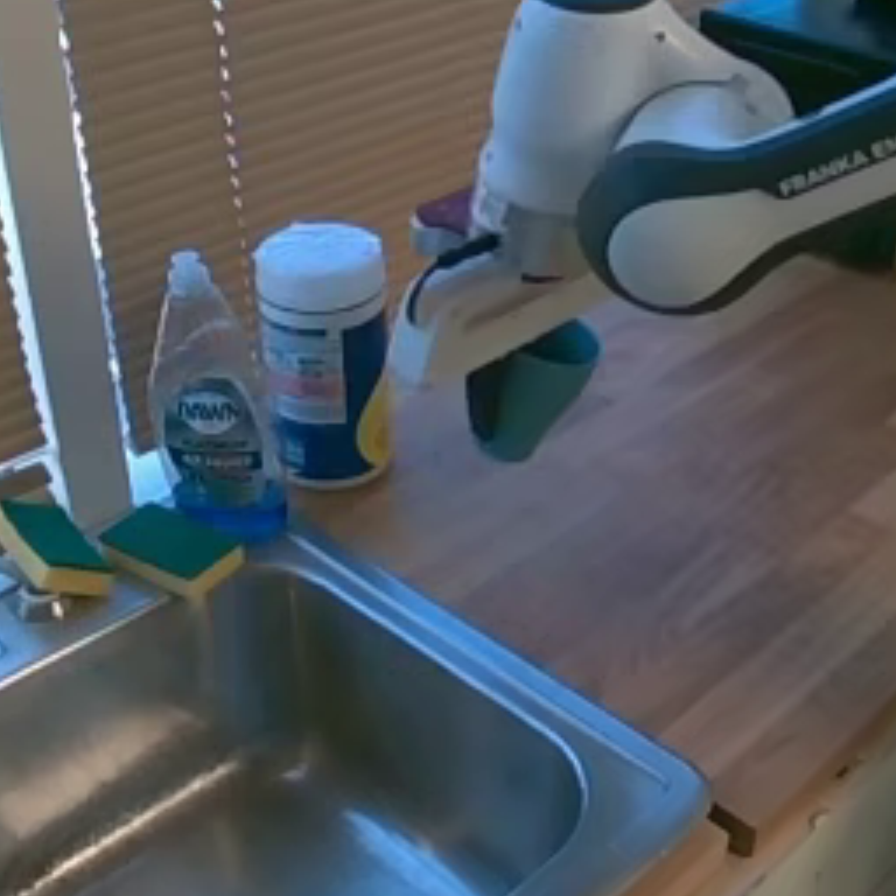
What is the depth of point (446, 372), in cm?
89.1
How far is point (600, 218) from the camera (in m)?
0.74
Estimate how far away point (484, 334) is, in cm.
89.6
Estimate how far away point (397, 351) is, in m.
0.88
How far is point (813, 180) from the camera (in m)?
0.69
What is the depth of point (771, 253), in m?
0.72
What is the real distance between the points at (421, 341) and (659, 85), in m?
0.21
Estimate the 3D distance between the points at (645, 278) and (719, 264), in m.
0.04
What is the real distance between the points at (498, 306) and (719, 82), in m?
0.20
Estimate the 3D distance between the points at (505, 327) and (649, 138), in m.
0.20
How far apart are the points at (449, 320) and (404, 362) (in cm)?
4.4
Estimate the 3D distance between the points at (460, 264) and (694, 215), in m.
0.19
